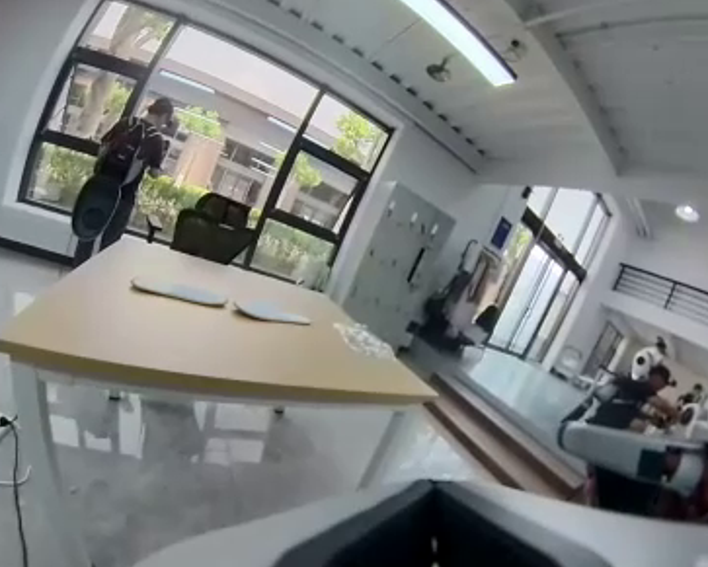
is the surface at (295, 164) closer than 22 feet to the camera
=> Yes.
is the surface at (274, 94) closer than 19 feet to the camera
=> Yes.
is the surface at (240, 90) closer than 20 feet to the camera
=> Yes.
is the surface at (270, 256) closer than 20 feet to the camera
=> Yes.
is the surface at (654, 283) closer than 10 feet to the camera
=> No.
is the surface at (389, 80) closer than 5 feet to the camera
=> No.
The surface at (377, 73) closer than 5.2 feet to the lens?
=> No.
